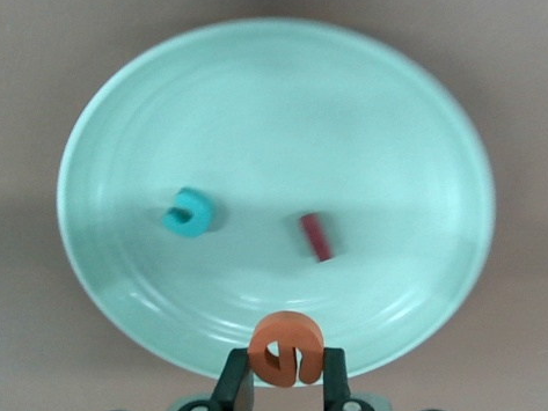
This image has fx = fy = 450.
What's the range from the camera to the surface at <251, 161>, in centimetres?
~21.2 cm.
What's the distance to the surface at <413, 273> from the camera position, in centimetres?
~23.1 cm.
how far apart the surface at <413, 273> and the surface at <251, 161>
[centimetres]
~10.3 cm.
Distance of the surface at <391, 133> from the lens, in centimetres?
~19.9 cm.
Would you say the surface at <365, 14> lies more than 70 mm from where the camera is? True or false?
True.
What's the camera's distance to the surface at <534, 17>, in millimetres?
~179 mm.
